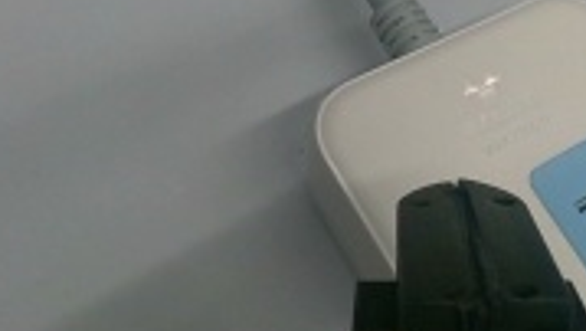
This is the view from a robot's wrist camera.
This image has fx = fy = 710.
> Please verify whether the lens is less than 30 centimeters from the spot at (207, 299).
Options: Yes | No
Yes
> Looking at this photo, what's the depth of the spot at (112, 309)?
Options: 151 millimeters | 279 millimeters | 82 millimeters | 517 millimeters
151 millimeters
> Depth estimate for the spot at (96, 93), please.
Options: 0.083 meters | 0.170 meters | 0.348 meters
0.170 meters
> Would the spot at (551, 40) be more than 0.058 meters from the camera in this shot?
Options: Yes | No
Yes
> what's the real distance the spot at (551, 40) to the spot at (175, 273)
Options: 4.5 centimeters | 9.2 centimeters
9.2 centimeters
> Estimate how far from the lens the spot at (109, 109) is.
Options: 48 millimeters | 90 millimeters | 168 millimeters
168 millimeters
